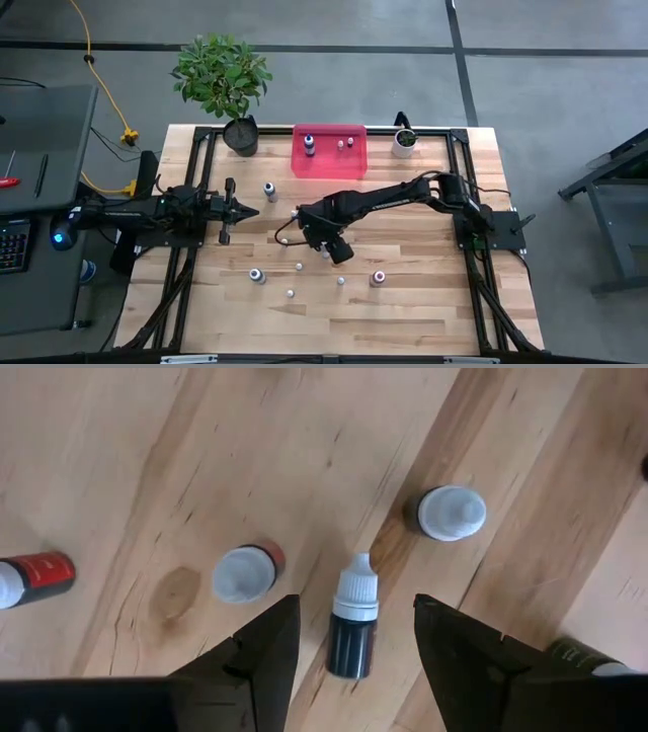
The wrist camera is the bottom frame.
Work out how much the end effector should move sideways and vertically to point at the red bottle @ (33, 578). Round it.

0.12 meters left; 0.00 meters up.

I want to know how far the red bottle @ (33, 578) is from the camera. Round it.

0.12 meters.

